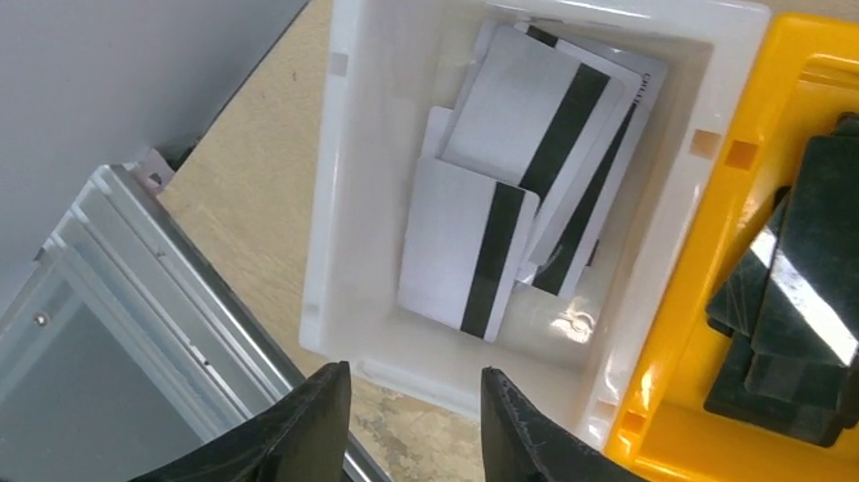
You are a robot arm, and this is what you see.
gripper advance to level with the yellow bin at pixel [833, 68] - 4.9 cm
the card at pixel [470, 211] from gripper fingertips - 11.2 cm
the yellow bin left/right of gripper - Right
